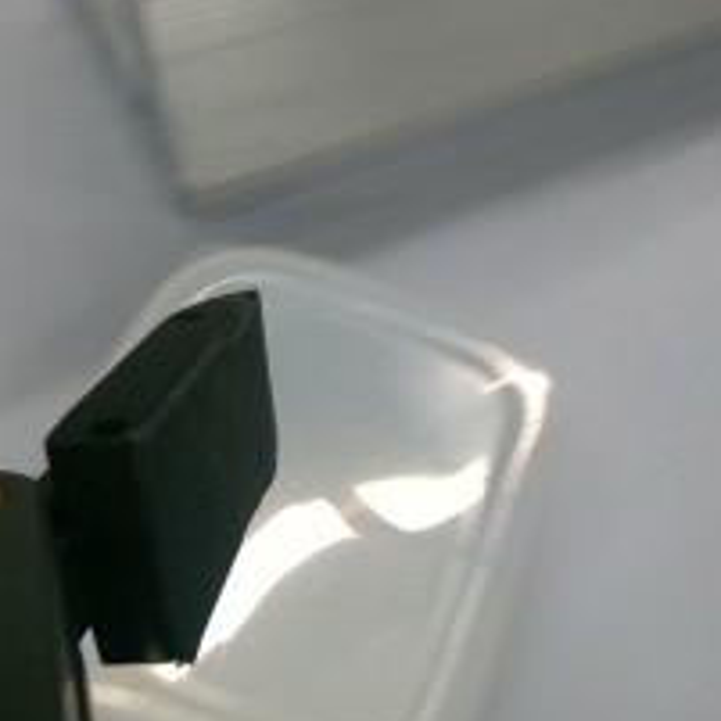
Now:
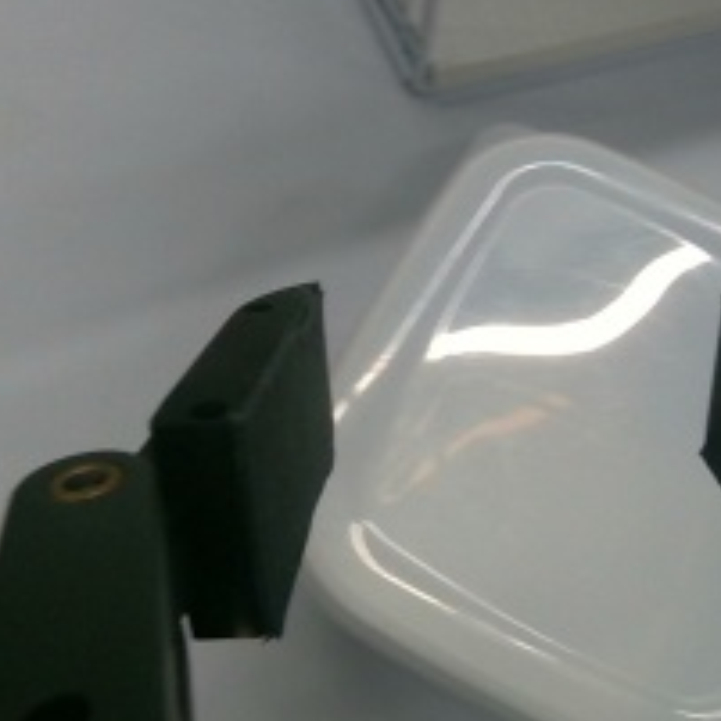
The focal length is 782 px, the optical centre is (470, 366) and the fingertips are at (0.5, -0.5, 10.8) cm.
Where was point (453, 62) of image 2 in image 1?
[210, 182]
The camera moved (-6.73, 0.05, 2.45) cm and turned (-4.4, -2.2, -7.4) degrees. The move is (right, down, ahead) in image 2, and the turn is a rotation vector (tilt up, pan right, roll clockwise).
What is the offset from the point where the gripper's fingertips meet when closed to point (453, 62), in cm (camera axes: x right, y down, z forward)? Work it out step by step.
In image 1: (210, 182)
Lens distortion: small
Corrected for the turn = (210, 182) rotated by (4.4, 2.2, 7.4) degrees = (267, 89)
Parallax in x = 267 − 453 = -186 px
Pixels from centre = 267 − 470 = -203 px
Depth = (focal length × move right − pixels from centre × move ahead) ÷ parallax = (782 × (-6.73) − (-203) × 2.45) ÷ (-186) = (-5262.86 − (-497.35)) ÷ (-186) = -4765.51 ÷ (-186) = 25.6 cm
Right of the camera = (x − centre x) × depth ÷ focal length = (453 − 470) × 25.6 ÷ 782 = -0.6 cm
Down from the camera = (y − centre y) × depth ÷ focal length = (62 − 366) × 25.6 ÷ 782 = -10.0 cm
From the fingertips = (right, down, depth) − fingertips = (-0.6, -10.0, 25.6) − (0.5, -0.5, 10.8) = (-1.1, -9.5, 14.8) cm
Between the fingers? no
